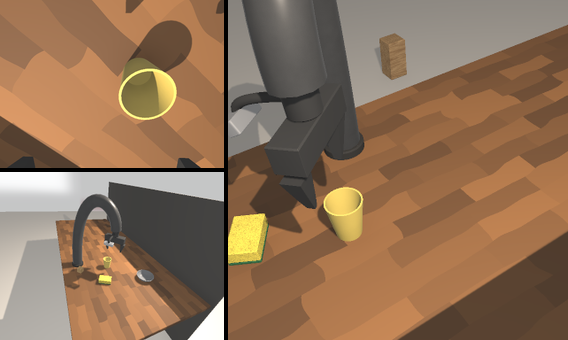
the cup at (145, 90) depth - 0.26 m.
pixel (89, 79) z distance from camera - 0.28 m.
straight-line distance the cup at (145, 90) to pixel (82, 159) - 0.20 m.
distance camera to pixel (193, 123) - 0.32 m.
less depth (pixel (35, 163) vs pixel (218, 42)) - Pixel (218, 42).
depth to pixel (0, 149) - 0.34 m.
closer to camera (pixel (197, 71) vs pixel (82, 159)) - Pixel (197, 71).
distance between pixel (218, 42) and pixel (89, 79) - 0.20 m.
